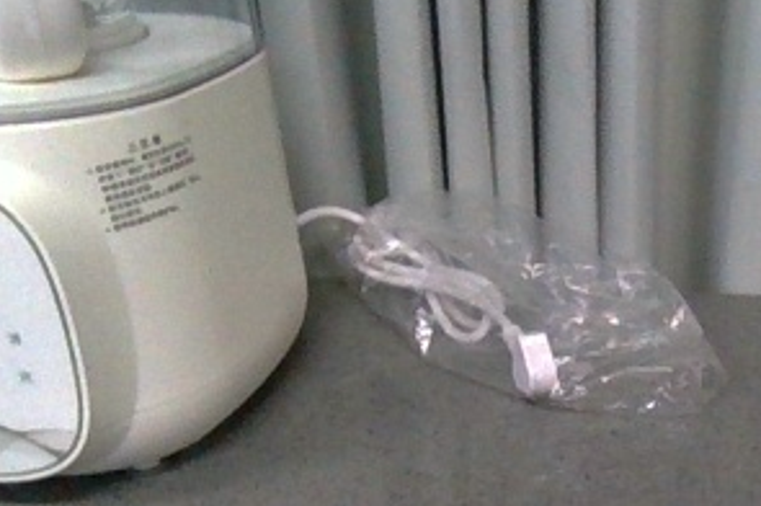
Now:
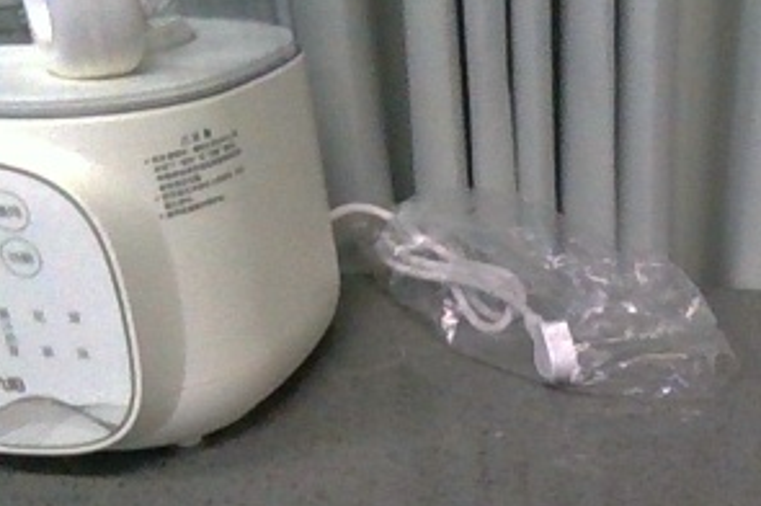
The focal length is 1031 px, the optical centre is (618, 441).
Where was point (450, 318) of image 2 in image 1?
[424, 328]
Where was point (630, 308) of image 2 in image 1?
[612, 319]
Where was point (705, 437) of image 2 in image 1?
[691, 455]
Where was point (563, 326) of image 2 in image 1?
[542, 338]
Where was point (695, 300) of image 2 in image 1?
[680, 310]
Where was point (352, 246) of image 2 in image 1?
[321, 250]
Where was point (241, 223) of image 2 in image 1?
[195, 235]
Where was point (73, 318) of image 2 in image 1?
[13, 339]
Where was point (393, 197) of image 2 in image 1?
[365, 198]
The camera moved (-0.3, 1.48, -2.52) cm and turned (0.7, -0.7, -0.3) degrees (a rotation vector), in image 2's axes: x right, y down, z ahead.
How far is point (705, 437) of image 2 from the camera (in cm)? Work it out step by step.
In image 1: (691, 455)
Lens distortion: small
With the camera's turn undone = (691, 455) rotated by (-0.7, 0.7, 0.3) degrees = (704, 468)
Disparity in y = 468 − 437 = 31 px
Pixels from centre = 468 − 441 = 27 px
Depth = (focal length × move down − pixels from centre × move ahead) ÷ disparity = (1031 × 1.48 − 27 × (-2.52)) ÷ 31 = (1525.88 − (-68.04)) ÷ 31 = 1593.92 ÷ 31 = 51.4 cm
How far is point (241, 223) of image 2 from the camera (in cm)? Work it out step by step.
In image 1: (195, 235)
Lens distortion: small
With the camera's turn undone = (195, 235) rotated by (-0.7, 0.7, 0.3) degrees = (212, 247)
Disparity in x = 212 − 241 = -29 px
Pixels from centre = 212 − 618 = -406 px
Depth = (focal length × move right − pixels from centre × move ahead) ÷ disparity = (1031 × (-0.3) − (-406) × (-2.52)) ÷ (-29) = (-309.3 − 1023.12) ÷ (-29) = -1332.42 ÷ (-29) = 45.9 cm
